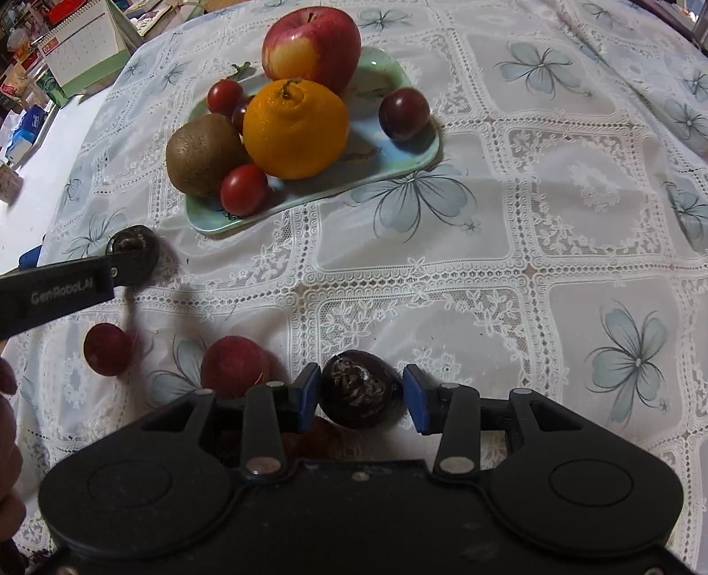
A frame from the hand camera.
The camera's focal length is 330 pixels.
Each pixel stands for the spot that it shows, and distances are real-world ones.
**Please estimate how far the spot at pixel (560, 226) lies from the spot at pixel (269, 254). Round it.**
roughly 0.19m

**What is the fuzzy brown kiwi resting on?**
The kiwi is on the pale blue-green plate.

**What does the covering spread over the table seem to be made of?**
Lacy, patterned fabric

**The spot at pixel (366, 234) — depth? Round it.**
That's 0.19m.

**What's the distance to the spot at pixel (269, 254) from the camera position? Round it.**
I'd estimate 0.20m.

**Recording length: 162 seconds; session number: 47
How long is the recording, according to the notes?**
The recording is 162 seconds long.

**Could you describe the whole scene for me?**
A black gripper with blue-tipped jaws reaches over a table, with a dark round object between its jaws. Fruit is gathered on a plate, and a few more round items lie loose on the table. Some clutter, including a desk calendar, is visible in the top left corner.

